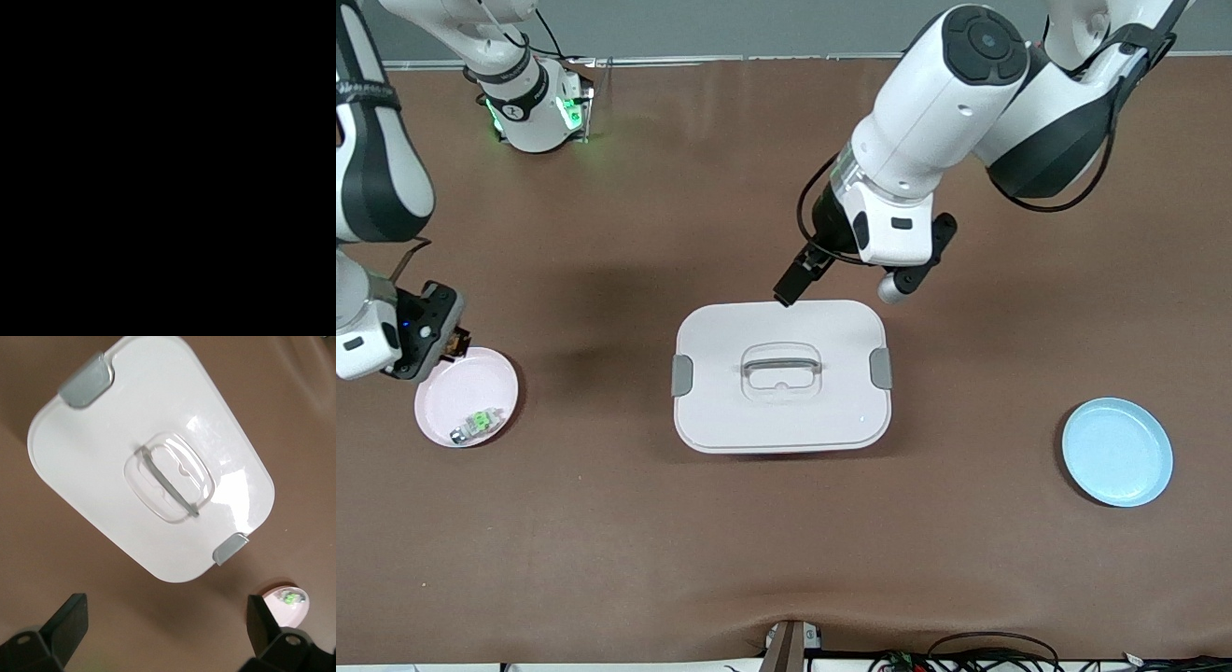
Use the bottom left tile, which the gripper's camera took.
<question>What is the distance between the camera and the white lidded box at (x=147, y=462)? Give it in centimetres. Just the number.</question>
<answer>34.9</answer>
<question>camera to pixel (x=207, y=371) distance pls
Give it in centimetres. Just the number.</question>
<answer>47.2</answer>
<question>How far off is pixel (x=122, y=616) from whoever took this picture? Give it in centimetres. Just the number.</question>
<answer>62.7</answer>
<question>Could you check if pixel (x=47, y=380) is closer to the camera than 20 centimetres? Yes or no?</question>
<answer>no</answer>
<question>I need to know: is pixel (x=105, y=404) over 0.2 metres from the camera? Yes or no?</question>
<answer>yes</answer>
